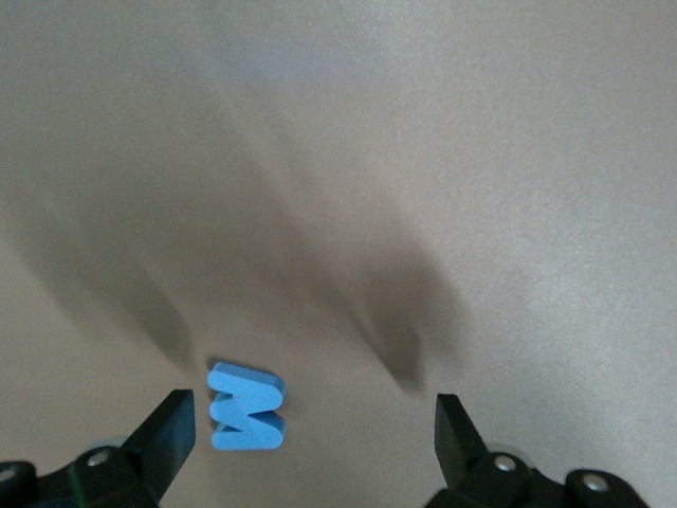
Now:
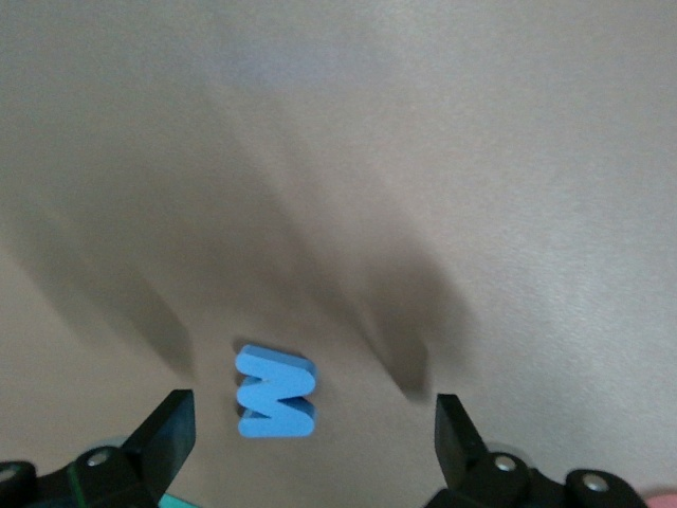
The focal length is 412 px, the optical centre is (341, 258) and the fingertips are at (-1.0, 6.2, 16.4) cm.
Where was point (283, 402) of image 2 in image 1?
[253, 417]
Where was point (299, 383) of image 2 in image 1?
[268, 399]
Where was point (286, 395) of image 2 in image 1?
[256, 410]
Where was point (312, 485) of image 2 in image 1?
[284, 494]
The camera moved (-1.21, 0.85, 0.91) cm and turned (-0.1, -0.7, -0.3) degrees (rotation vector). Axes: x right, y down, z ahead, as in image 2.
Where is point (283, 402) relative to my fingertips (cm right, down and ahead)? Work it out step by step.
In image 1: (253, 417)
Lens distortion: small
Without the rotation = (253, 417) rotated by (0.1, 0.7, 0.3) degrees = (257, 415)
Parallax in x = 257 - 283 = -26 px
Pixels from centre = 257 - 341 = -84 px
Depth = (focal length * move right - pixels from centre * move ahead) / parallax = (412 * (-1.21) - (-84) * 0.91) / (-26) = (-498.52 - (-76.44)) / (-26) = -422.08 / (-26) = 16.2 cm
Right of the camera = (x - centre x) * depth / focal length = (283 - 341) * 16.2 / 412 = -2.3 cm
Down from the camera = (y - centre y) * depth / focal length = (402 - 258) * 16.2 / 412 = 5.7 cm
Offset = (right, down, depth) - fingertips = (-2.3, 5.7, 16.2) - (-1.0, 6.2, 16.4) = (-1.3, -0.5, -0.2) cm
Between the fingers? yes
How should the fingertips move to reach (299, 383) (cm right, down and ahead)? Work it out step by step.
In image 1: (268, 399)
Lens distortion: small
Without the rotation = (268, 399) rotated by (0.1, 0.7, 0.3) degrees = (272, 398)
Parallax in x = 272 - 299 = -27 px
Pixels from centre = 272 - 341 = -69 px
Depth = (focal length * move right - pixels from centre * move ahead) / parallax = (412 * (-1.21) - (-69) * 0.91) / (-27) = (-498.52 - (-62.79)) / (-27) = -435.73 / (-27) = 16.1 cm
Right of the camera = (x - centre x) * depth / focal length = (299 - 341) * 16.1 / 412 = -1.6 cm
Down from the camera = (y - centre y) * depth / focal length = (383 - 258) * 16.1 / 412 = 4.9 cm
Offset = (right, down, depth) - fingertips = (-1.6, 4.9, 16.1) - (-1.0, 6.2, 16.4) = (-0.6, -1.3, -0.3) cm
Between the fingers? maybe
